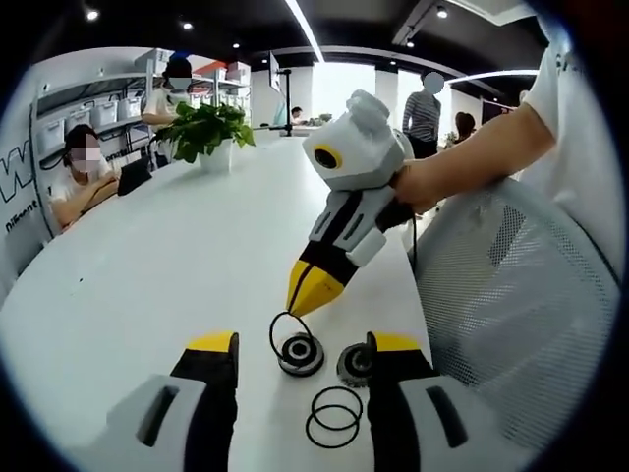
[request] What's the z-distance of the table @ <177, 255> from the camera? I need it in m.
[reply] ~0.303 m
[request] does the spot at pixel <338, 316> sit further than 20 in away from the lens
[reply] no
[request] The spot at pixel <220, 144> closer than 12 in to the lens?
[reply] no
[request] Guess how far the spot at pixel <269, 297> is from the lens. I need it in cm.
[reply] ~24.2 cm
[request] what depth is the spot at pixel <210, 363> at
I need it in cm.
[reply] ~7.2 cm
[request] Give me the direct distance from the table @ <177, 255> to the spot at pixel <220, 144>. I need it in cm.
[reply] ~54.4 cm
